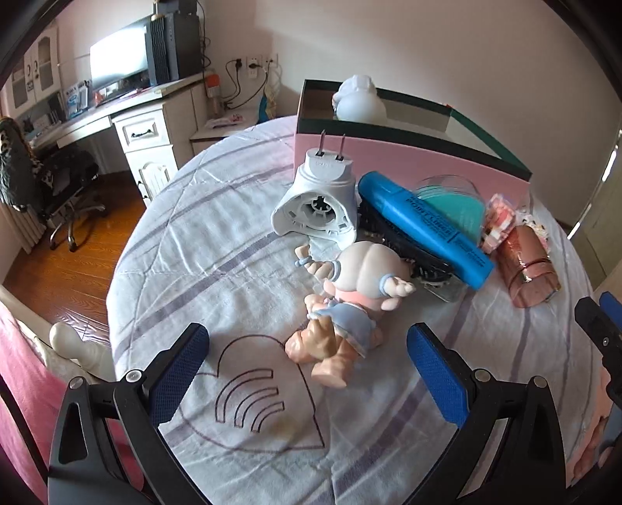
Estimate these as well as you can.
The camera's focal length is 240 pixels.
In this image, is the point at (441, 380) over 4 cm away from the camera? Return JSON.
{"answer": true}
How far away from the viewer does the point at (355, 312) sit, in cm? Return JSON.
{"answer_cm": 10.1}
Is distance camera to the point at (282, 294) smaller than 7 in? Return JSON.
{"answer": true}
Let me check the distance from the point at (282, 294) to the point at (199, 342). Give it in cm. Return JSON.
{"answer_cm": 5.1}
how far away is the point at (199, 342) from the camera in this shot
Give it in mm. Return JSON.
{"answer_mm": 95}
